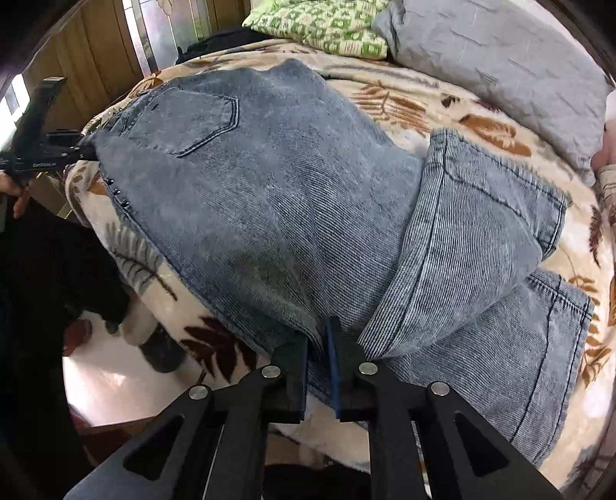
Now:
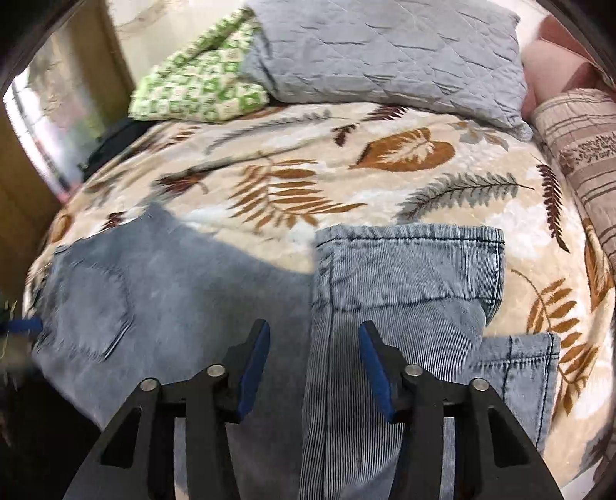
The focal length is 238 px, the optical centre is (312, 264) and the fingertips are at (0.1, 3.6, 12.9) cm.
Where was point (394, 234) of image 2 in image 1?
[490, 155]
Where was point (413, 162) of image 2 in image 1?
[499, 142]
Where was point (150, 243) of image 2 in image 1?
[280, 86]
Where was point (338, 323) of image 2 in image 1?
[447, 181]
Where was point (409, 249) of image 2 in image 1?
[499, 171]
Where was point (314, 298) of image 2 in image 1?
[429, 161]
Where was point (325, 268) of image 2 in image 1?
[439, 148]
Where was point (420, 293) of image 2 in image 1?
[505, 199]
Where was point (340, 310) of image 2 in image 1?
[449, 175]
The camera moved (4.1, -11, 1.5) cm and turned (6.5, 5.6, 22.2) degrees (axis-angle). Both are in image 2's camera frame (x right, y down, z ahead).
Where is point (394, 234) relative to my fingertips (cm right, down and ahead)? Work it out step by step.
Same point in image 1: (490, 155)
Lens distortion: too large to triangulate
Depth ≈ 16.4 cm
Right of the camera ≈ 5.9 cm
Down from the camera ≈ -2.2 cm
From the fingertips = (right, down, depth) - fingertips = (5.9, -2.2, 16.4) - (0.1, 3.6, 12.9) = (5.8, -5.8, 3.5) cm
Is that point where the fingertips would close? no
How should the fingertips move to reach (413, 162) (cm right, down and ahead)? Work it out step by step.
Same point in image 1: (499, 142)
Lens distortion: too large to triangulate
Depth ≈ 27.4 cm
Right of the camera ≈ 13.3 cm
Down from the camera ≈ -13.5 cm
From the fingertips = (right, down, depth) - fingertips = (13.3, -13.5, 27.4) - (0.1, 3.6, 12.9) = (13.2, -17.1, 14.5) cm
Is that point where the fingertips would close? no
